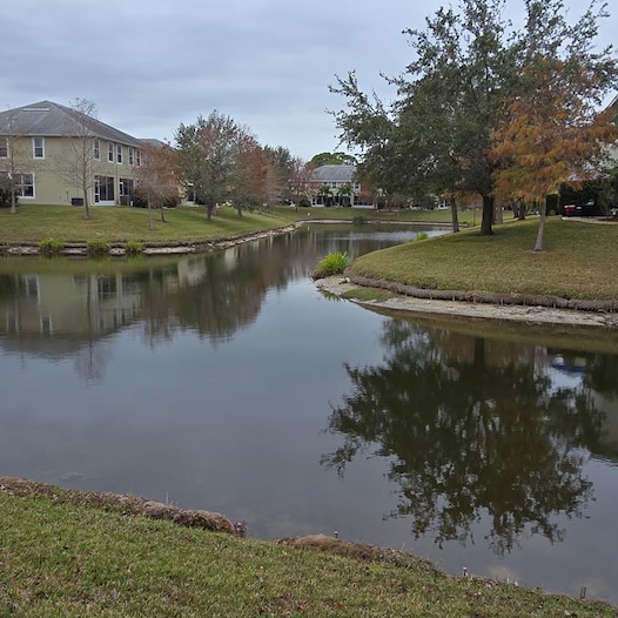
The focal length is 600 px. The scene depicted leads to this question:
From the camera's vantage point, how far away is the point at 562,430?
1009cm

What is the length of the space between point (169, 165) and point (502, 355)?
3891 cm

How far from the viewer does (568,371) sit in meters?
13.5

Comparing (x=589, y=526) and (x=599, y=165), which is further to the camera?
(x=599, y=165)

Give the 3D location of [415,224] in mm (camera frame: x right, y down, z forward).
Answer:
(12985, -10270, 73454)

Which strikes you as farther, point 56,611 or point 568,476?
point 568,476

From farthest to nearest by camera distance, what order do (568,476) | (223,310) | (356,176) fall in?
(356,176) → (223,310) → (568,476)

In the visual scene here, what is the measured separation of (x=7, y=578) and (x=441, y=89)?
87.0 feet

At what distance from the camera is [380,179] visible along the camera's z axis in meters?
28.1

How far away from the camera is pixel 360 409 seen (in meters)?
11.0

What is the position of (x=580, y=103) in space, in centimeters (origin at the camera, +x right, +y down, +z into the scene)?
(1018, -768, 2250)

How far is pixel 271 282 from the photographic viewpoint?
27.7m

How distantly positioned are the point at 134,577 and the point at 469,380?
946 centimetres

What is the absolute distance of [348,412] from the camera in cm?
1084

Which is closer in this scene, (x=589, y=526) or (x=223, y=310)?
(x=589, y=526)

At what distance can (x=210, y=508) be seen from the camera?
7309mm

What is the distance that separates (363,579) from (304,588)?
0.62m

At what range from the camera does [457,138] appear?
82.6 feet

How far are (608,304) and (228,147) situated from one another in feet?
138

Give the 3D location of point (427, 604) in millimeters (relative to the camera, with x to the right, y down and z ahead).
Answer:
(918, 2297, 4706)

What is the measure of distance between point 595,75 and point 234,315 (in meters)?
16.8

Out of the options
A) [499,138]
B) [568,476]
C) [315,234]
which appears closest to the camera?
[568,476]

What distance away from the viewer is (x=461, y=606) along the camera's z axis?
476 centimetres
